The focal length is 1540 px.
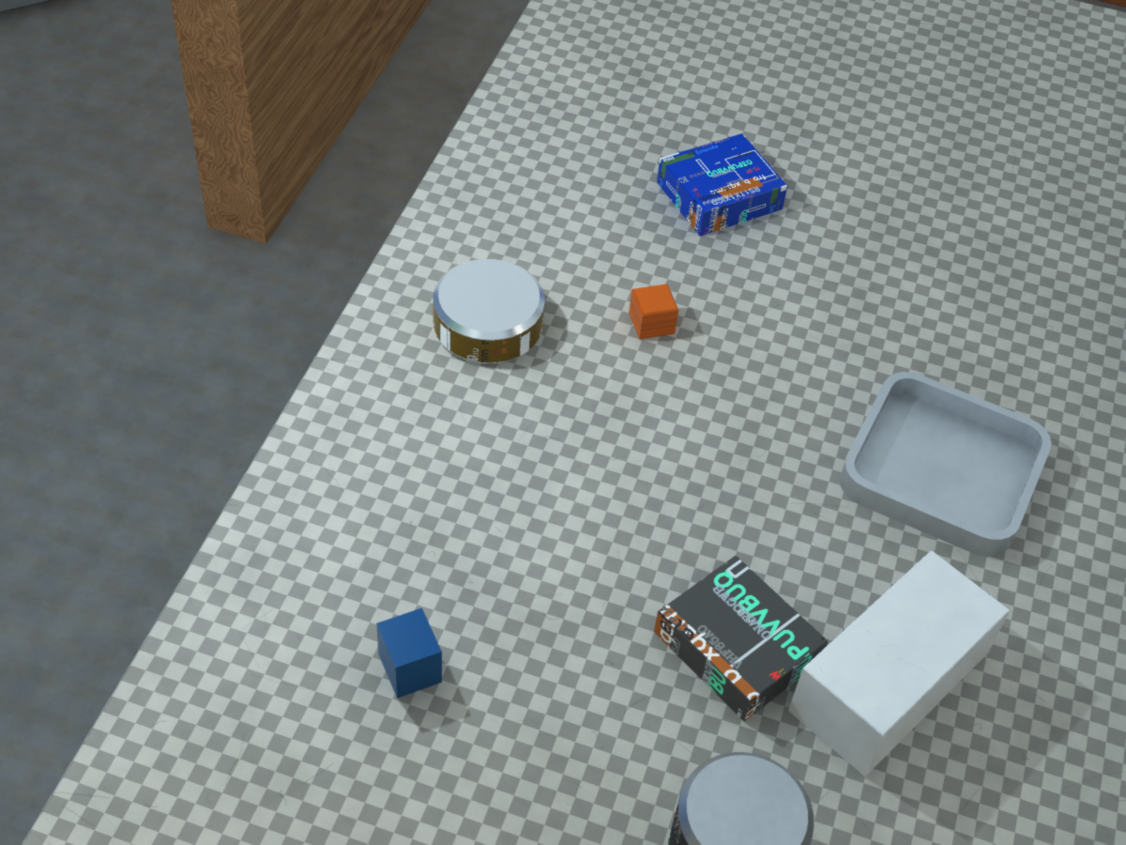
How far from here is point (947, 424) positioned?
1158mm

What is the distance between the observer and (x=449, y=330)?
1156 millimetres

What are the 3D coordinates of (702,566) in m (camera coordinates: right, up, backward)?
(0.096, -0.100, -1.066)

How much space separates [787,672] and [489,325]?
0.348 m

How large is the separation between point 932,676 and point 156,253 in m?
1.582

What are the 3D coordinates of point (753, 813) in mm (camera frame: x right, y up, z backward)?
(102, -211, -832)

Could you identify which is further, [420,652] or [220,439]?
[220,439]

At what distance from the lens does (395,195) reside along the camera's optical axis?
2.355 metres

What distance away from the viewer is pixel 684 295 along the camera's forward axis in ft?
4.045

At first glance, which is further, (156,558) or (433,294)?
(156,558)

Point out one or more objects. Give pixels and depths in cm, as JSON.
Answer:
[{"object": "tray", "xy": [946, 463], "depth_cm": 113.4}]

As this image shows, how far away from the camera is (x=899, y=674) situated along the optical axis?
3.139ft

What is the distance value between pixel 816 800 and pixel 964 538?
23.1 centimetres

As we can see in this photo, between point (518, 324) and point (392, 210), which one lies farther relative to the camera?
point (392, 210)

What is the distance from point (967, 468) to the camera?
113.2 centimetres

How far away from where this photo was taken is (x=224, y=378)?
210.3cm

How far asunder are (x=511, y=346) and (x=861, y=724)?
39.4cm

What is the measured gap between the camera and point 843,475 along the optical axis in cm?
111.1
